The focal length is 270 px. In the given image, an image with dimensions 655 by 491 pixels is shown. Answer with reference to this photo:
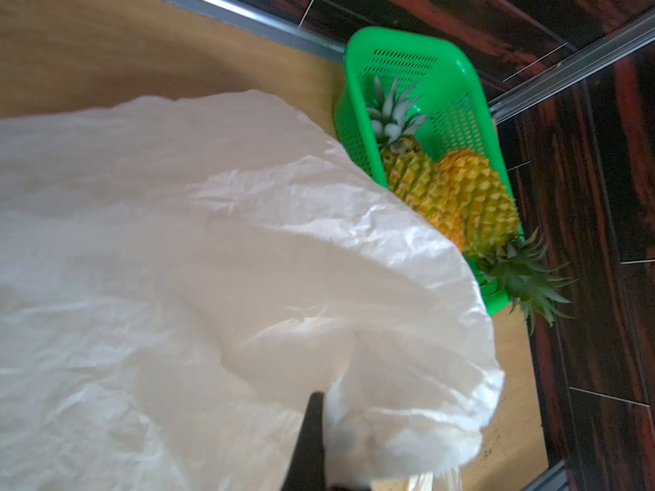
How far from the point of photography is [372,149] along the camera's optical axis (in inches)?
12.22

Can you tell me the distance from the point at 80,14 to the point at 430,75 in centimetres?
43.0

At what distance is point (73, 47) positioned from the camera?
26.7cm

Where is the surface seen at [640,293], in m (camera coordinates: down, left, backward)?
(0.075, -0.526, -0.478)

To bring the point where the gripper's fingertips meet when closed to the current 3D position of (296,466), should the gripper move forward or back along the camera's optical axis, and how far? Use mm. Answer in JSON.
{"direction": "back", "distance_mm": 31}

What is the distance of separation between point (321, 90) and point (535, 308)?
407 millimetres

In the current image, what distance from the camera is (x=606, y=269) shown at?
512 mm

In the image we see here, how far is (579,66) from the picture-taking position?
0.525 meters

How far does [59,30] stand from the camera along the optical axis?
264 mm

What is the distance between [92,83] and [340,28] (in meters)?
0.334

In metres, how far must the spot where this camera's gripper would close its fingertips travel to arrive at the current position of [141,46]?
0.385

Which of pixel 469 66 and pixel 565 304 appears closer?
pixel 469 66

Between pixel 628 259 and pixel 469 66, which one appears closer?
pixel 469 66

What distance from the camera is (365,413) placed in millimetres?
85

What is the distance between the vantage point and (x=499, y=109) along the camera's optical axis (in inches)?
25.40

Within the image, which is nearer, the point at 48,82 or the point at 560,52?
the point at 48,82

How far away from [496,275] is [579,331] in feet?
1.111

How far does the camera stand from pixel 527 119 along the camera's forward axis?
0.618 m

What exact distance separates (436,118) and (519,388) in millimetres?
512

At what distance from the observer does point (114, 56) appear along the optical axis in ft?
0.932

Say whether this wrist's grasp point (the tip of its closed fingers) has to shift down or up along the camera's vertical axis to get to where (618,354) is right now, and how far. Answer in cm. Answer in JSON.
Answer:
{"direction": "down", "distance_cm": 12.9}

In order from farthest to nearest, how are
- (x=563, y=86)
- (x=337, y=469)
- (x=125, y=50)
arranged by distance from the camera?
(x=563, y=86) > (x=125, y=50) > (x=337, y=469)

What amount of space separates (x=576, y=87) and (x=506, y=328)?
1.500 feet

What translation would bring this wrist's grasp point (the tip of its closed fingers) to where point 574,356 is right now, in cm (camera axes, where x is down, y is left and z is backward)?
(15.2, -48.6, -45.9)

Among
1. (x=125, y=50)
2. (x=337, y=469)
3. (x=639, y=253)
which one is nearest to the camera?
(x=337, y=469)

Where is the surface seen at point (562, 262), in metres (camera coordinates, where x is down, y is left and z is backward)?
(0.031, -0.470, -0.568)

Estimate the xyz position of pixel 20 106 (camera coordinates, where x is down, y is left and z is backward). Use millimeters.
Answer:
(-117, 277, -241)
